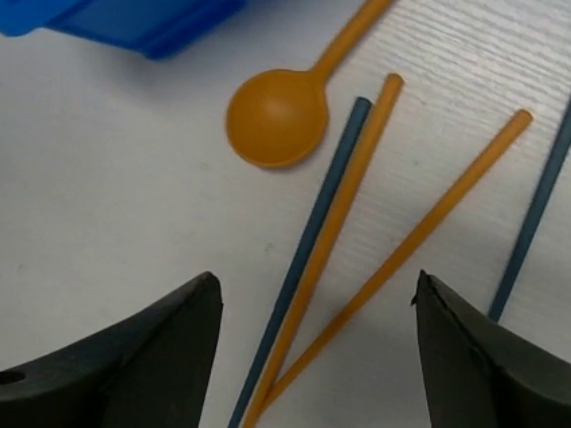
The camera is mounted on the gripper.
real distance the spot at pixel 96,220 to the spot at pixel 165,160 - 5 centimetres
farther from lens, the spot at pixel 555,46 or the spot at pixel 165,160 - the spot at pixel 165,160
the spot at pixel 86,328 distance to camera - 29 centimetres
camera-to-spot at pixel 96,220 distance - 28 centimetres
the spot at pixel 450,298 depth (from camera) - 12 centimetres
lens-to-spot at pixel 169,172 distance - 26 centimetres
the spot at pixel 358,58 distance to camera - 22 centimetres
